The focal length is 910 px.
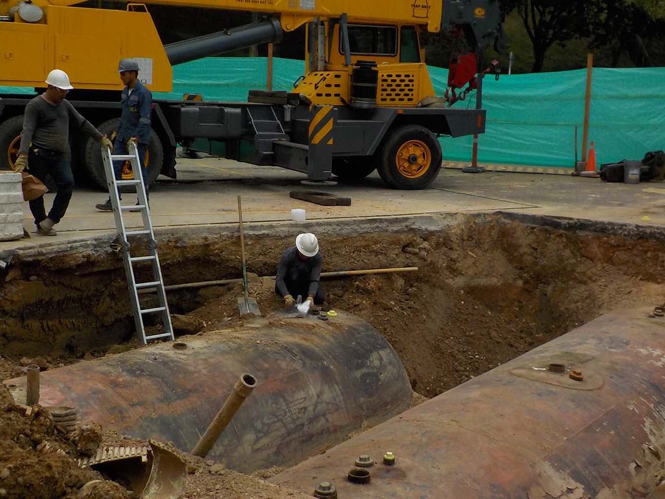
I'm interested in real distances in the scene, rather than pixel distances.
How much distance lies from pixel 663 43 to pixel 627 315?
71.7ft

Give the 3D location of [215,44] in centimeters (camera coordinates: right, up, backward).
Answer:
(-153, 267, -1190)

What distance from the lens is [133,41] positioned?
10592mm

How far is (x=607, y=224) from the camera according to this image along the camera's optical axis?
9.73 m

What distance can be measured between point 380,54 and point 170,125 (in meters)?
3.40

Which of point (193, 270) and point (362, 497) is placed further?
point (193, 270)

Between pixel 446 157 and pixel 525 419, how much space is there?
12.6 metres

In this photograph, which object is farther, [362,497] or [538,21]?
[538,21]

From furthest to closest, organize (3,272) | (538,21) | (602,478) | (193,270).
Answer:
(538,21)
(193,270)
(3,272)
(602,478)

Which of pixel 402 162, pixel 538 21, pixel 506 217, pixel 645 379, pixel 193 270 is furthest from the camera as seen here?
pixel 538 21

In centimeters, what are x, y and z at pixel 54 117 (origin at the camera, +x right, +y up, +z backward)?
(-239, 113, -780)

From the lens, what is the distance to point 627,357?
6280 mm

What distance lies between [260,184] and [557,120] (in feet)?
20.1

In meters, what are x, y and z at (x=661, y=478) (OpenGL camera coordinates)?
(1.72, -1.20, -4.82)

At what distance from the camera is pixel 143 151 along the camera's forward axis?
9.80 meters

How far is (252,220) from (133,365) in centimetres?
367

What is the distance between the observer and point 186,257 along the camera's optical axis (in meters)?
8.34

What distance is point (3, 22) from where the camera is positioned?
988 centimetres

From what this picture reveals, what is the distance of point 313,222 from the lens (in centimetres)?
904

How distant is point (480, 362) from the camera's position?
924 cm

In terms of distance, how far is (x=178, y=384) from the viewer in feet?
17.9

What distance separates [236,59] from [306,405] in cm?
1114

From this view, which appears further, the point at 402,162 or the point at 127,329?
the point at 402,162
